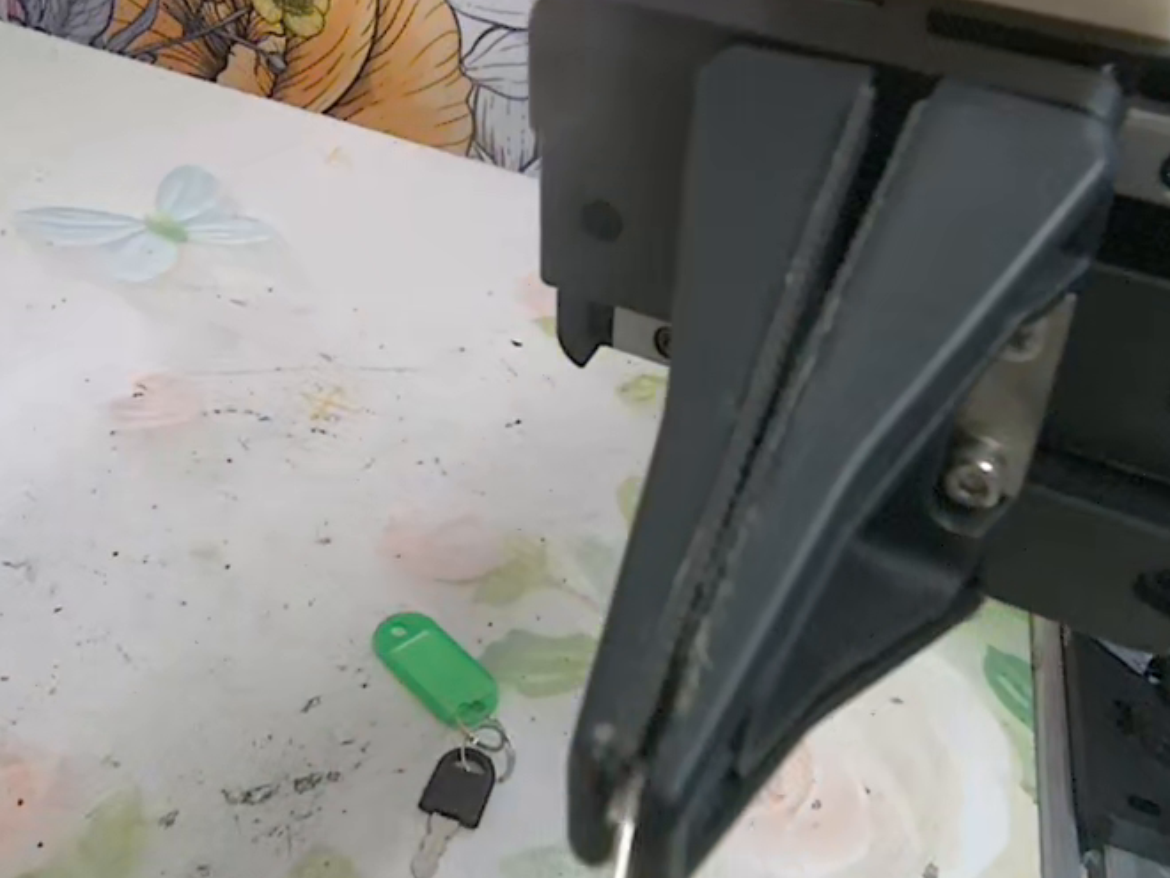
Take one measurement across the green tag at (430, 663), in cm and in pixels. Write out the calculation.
Real size ≈ 4.8 cm
Edges: (385, 620), (490, 720)
Size in pixels = √((490 − 385)² + (720 − 620)²) = 145 px
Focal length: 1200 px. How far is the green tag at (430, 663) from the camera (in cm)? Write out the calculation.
Depth = focal length × real size / size in pixels = 1200 × 4.8 / 145 = 39.7 cm
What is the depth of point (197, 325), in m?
0.524
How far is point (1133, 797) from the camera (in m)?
0.377
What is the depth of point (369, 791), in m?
0.341
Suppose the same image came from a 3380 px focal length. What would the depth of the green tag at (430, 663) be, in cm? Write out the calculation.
Depth = focal length × real size / size in pixels = 3380 × 4.8 / 145 = 111.9 cm
